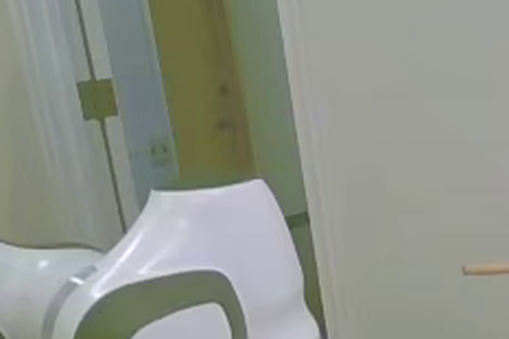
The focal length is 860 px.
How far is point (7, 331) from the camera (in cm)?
56.8
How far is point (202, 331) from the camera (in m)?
0.514
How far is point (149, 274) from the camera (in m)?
0.511
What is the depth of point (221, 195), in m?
0.533
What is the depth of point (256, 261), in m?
0.546
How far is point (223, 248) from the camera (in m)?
0.535
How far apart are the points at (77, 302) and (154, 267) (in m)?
0.048
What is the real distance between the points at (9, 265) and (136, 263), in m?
0.112
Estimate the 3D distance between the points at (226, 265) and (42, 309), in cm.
11.8
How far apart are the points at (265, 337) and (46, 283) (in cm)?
14.5
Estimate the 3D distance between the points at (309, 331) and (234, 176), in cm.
11.7
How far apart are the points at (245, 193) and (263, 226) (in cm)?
2.4
